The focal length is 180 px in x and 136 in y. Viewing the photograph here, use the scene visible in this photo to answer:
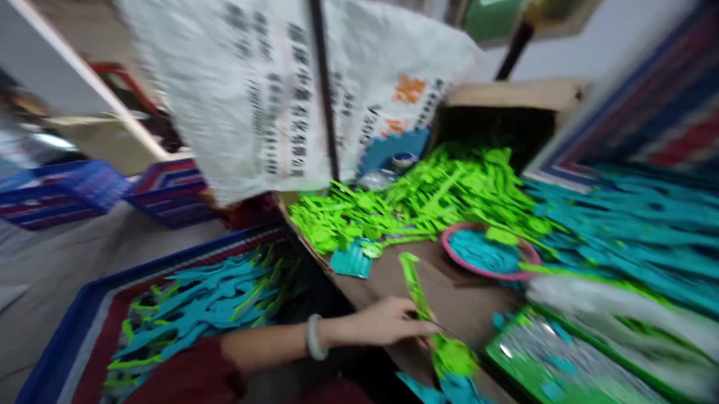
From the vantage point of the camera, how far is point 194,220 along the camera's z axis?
4.498 ft

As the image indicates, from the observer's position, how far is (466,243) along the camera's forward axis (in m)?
0.452

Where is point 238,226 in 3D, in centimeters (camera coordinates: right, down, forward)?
(-97.6, 25.7, 140.8)

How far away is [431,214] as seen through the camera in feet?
1.758

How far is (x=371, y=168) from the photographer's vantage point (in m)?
0.660

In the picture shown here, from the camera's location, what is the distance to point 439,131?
65.4cm

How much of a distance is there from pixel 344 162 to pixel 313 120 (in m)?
0.220

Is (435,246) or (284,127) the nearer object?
(284,127)

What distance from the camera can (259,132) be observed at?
363mm

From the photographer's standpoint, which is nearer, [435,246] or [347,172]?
[435,246]

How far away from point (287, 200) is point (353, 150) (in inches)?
14.31

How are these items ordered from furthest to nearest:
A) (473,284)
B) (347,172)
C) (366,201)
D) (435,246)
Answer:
(347,172) → (366,201) → (435,246) → (473,284)

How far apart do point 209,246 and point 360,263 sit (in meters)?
0.868

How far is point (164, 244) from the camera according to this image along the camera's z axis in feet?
4.742

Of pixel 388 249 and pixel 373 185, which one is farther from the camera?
pixel 373 185

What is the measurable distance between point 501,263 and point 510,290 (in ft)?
0.217

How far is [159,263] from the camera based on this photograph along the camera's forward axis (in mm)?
764

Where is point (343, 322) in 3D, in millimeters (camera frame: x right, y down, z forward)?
(-23, 222, 254)

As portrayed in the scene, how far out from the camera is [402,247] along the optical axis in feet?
1.626

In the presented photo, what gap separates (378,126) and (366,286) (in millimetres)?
546

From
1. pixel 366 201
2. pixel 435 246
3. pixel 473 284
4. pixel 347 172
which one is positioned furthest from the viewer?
pixel 347 172

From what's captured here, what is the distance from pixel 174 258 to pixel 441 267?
3.669 ft

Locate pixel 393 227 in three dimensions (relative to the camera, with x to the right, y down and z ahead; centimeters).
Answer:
(9.8, 9.7, 54.6)
